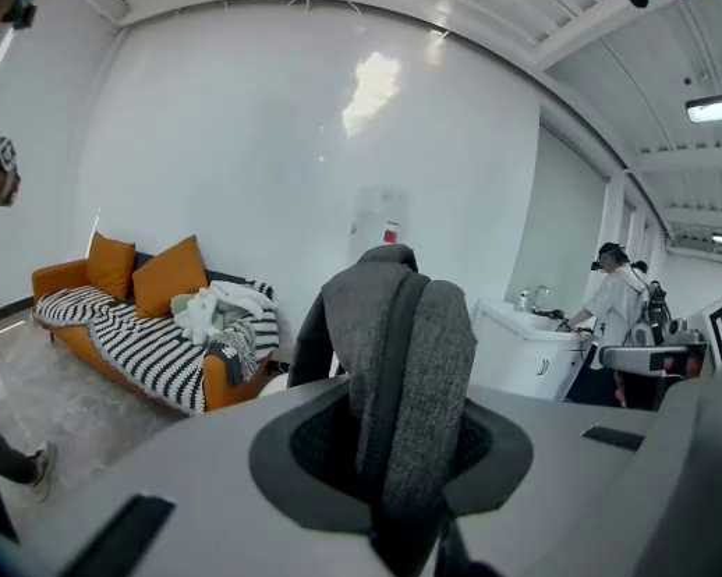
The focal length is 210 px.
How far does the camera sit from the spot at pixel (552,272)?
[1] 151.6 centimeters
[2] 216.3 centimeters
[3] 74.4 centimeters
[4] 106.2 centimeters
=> 1
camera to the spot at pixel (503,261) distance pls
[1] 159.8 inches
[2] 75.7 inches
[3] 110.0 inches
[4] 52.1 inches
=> 4
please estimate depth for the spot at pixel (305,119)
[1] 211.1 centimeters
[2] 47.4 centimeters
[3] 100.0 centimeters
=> 3
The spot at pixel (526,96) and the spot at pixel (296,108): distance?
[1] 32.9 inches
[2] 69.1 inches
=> 2
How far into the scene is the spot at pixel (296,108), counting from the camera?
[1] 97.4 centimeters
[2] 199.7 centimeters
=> 1
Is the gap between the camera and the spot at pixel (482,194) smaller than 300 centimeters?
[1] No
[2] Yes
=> 2
